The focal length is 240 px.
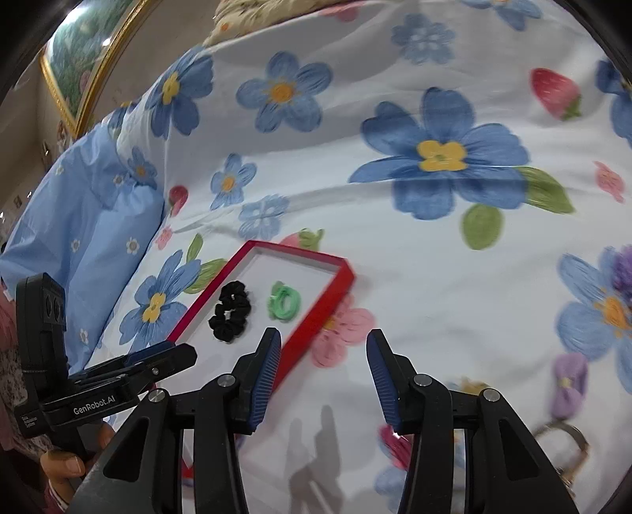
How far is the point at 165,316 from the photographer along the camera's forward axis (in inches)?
15.11

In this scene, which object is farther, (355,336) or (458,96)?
(458,96)

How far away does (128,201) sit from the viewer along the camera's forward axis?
592mm

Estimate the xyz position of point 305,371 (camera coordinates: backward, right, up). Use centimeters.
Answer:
(-21.6, -1.4, -9.4)

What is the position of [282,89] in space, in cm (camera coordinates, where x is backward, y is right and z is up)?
(-35.2, -7.1, 33.3)

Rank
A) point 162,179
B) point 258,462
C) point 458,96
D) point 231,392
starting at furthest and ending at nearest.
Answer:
point 162,179 > point 458,96 > point 258,462 > point 231,392

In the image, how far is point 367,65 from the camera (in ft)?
0.983

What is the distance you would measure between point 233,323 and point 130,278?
21.19 inches

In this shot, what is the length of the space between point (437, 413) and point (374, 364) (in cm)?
4.7

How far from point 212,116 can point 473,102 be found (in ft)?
1.661

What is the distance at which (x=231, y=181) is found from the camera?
49.1cm

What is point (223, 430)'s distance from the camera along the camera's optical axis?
0.172ft

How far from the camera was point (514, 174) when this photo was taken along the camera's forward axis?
223mm

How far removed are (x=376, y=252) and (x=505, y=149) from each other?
27.0 cm

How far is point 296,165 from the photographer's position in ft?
1.395

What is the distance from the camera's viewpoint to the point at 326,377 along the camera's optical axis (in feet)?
0.669
